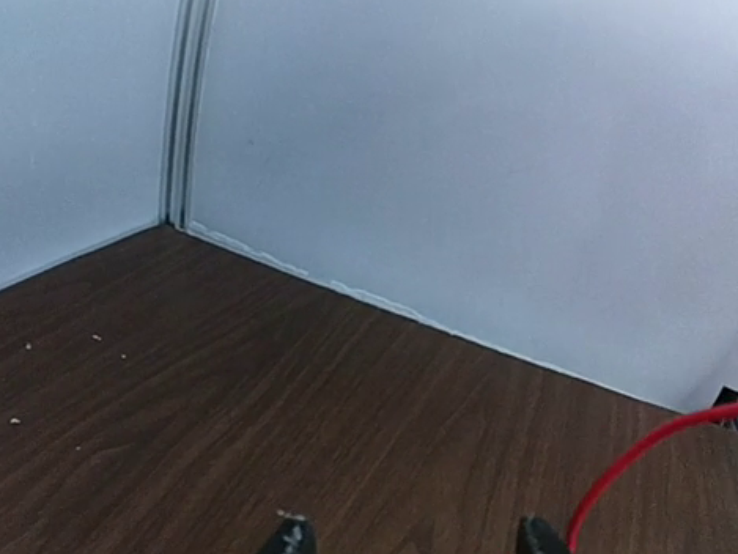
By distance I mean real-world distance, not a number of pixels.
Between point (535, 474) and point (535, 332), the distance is 21.8 cm.
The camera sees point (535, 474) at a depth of 35.0 cm.
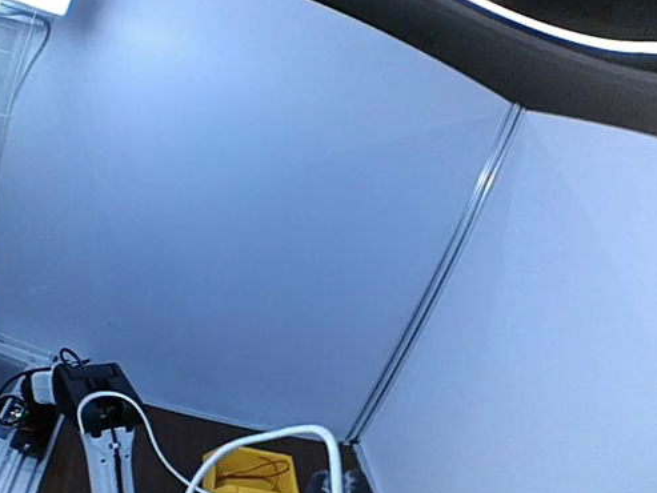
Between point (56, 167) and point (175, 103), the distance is 27.5 cm.
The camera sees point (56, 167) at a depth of 78.0 cm.
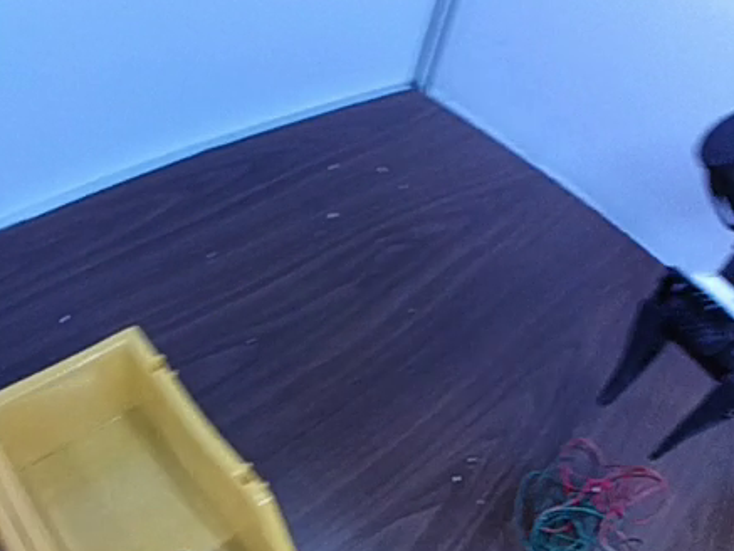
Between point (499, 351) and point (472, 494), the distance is 14.6 cm.
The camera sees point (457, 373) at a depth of 46.7 cm.
